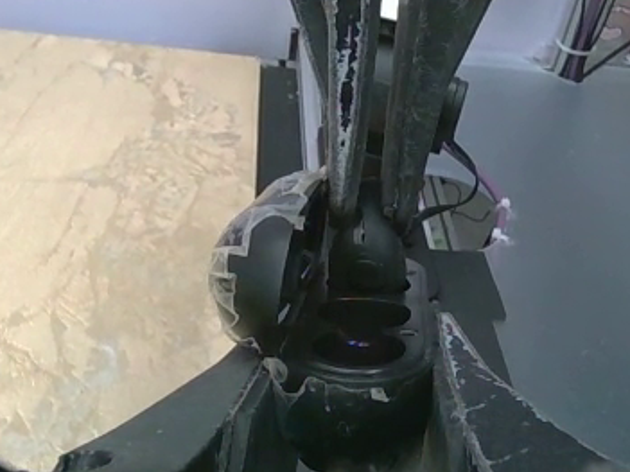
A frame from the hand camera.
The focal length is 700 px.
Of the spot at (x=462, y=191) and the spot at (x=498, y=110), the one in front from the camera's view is the spot at (x=462, y=191).
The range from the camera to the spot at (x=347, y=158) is 0.130 m.
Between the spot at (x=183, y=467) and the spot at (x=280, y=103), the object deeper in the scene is the spot at (x=280, y=103).
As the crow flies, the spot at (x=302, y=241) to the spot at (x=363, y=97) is 0.029 m.
